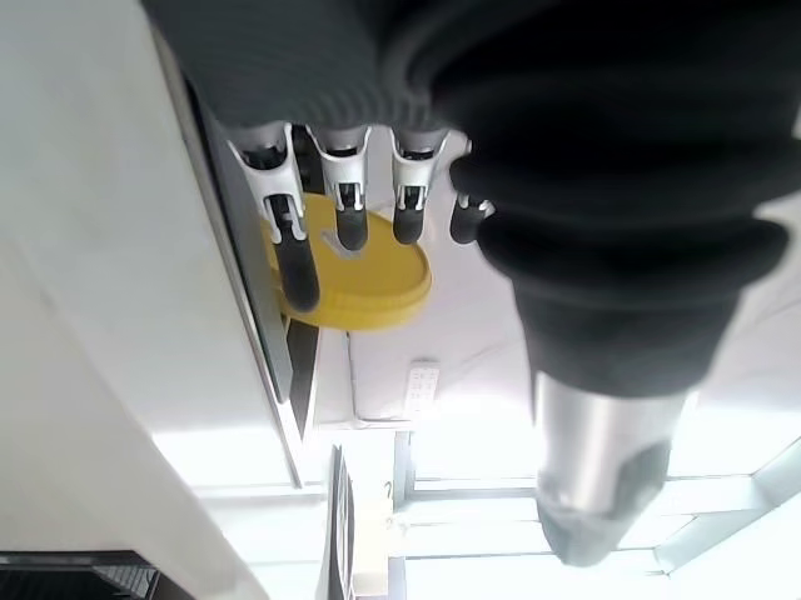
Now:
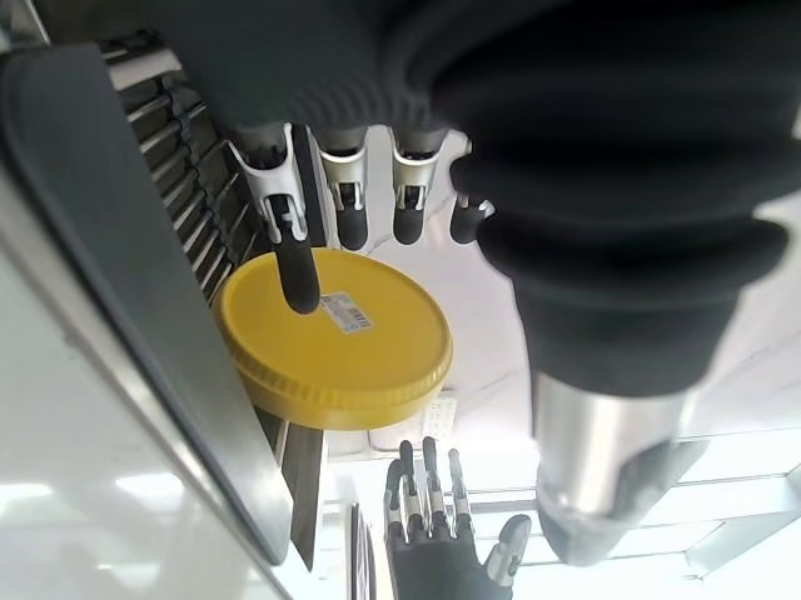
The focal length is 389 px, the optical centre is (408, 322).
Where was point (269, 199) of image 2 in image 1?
on the gripper
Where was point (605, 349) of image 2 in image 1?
on the gripper
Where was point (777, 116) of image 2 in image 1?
on the gripper
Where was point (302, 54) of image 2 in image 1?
on the gripper
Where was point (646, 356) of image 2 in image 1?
on the gripper
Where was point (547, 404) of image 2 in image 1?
on the gripper
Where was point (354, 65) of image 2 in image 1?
on the gripper
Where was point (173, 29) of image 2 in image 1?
on the gripper
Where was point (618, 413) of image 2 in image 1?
on the gripper
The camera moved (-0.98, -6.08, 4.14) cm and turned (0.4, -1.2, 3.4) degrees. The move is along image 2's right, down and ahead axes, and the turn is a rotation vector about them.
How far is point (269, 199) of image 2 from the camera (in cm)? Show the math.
Match in image 1: it moves with the camera, so can't triangulate
Depth ≈ 12.4 cm
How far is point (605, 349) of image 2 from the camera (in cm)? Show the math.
Match in image 1: it moves with the camera, so can't triangulate
Depth ≈ 6.0 cm
